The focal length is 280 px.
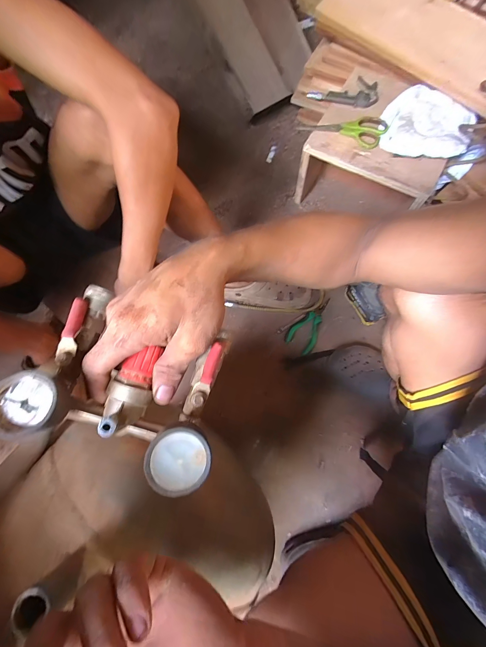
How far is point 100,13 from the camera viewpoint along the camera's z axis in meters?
1.10

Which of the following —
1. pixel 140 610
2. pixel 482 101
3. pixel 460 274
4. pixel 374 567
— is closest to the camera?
pixel 140 610

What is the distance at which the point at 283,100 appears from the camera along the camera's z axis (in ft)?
2.85

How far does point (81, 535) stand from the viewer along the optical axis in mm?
228

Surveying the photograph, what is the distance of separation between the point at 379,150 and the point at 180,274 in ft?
2.19

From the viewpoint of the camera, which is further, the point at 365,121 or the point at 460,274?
the point at 365,121

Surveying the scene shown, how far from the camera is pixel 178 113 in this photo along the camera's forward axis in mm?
373

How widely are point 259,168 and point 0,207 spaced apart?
2.312 ft

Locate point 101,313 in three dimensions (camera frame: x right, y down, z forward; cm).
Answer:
(-11.7, -0.8, 23.2)

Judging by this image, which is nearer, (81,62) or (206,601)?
(206,601)

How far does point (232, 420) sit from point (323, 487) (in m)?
0.24

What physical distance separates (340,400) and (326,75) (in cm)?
87.8

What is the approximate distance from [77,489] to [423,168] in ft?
2.76

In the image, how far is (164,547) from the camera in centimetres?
23.1

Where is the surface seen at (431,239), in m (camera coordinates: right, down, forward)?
(0.167, -0.075, 0.247)

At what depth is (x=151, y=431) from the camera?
21.9 centimetres

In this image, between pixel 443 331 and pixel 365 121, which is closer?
pixel 443 331

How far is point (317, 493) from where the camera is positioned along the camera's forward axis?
23.95 inches

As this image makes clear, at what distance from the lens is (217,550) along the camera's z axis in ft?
0.81

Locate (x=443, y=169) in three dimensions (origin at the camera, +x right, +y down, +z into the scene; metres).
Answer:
(0.467, -0.357, 0.650)

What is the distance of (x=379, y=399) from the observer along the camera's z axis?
0.63 metres

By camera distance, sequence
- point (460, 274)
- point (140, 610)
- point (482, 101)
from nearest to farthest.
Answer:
point (140, 610), point (460, 274), point (482, 101)

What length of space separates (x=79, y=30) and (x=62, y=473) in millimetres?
461
